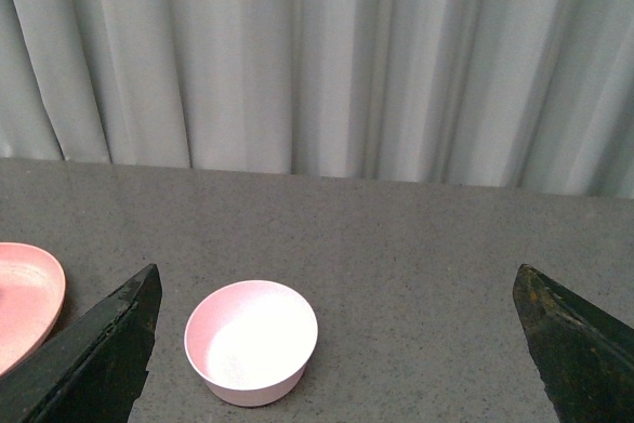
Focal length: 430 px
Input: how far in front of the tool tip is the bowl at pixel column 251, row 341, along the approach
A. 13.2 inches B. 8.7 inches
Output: B
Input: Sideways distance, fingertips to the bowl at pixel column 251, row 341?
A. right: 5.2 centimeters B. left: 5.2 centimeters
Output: B
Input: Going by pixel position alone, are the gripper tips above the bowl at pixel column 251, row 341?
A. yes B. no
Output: A
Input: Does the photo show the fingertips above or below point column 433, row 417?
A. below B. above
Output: B
